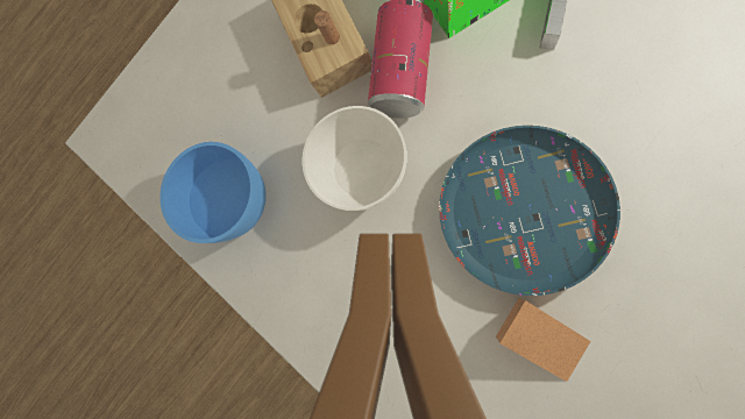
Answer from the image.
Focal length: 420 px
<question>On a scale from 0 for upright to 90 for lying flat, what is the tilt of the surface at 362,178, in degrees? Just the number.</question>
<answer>90</answer>
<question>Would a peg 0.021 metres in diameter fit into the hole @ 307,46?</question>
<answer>no</answer>
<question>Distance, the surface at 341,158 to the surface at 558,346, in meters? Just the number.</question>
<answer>0.320</answer>
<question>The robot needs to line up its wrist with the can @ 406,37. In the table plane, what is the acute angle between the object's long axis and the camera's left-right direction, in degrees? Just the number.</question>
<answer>84</answer>
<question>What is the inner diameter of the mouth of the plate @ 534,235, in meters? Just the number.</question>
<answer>0.181</answer>
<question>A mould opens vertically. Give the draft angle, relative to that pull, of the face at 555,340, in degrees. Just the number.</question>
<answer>61</answer>
